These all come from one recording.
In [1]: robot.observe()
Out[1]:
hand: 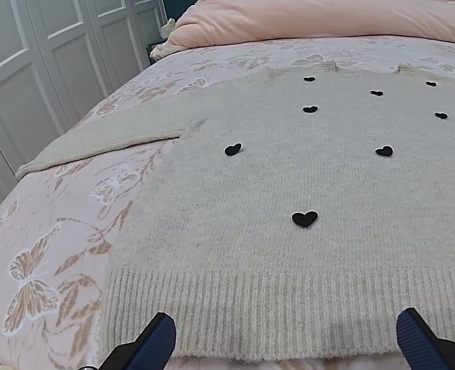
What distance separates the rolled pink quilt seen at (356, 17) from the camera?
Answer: 784 mm
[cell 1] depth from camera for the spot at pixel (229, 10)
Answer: 910 mm
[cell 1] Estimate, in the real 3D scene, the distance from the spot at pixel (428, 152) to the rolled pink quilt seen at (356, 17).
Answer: 778 mm
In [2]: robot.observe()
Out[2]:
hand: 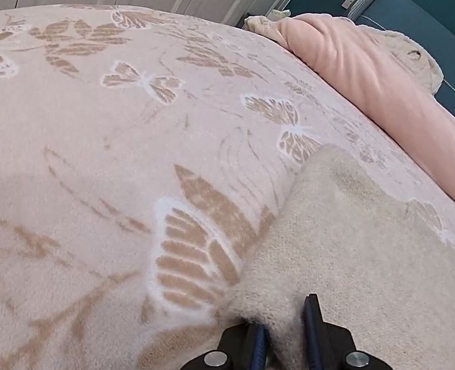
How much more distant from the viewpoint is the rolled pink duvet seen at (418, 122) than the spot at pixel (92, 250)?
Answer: 483 mm
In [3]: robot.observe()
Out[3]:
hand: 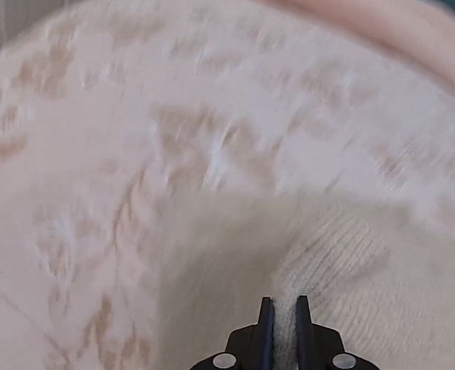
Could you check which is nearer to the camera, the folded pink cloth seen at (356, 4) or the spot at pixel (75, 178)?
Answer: the spot at pixel (75, 178)
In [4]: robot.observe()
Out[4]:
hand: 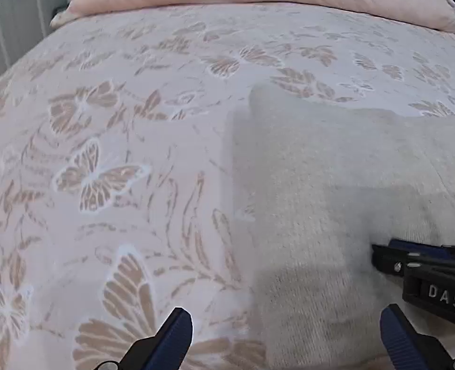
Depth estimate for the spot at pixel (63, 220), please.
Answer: 244 mm
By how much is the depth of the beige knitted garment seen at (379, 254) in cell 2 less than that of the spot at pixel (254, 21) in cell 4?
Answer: 478 mm
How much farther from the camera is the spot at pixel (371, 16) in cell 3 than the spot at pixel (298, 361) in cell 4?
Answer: 516 mm
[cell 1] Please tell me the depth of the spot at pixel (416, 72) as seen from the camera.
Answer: 428 mm
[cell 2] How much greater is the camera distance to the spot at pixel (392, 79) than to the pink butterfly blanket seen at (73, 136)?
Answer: 478 mm
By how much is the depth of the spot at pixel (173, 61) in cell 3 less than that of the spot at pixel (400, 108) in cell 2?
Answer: 234 mm
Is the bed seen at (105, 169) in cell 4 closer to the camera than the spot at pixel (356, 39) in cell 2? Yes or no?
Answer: yes
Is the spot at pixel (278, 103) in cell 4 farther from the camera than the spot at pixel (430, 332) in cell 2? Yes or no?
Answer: yes
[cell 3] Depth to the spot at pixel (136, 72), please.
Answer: 321 mm
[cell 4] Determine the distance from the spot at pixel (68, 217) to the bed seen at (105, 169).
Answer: 68 mm
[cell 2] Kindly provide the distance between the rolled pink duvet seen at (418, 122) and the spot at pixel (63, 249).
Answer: 724 mm
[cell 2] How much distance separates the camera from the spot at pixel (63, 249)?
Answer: 88 mm
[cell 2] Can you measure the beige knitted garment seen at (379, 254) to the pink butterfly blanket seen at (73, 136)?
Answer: 213 mm
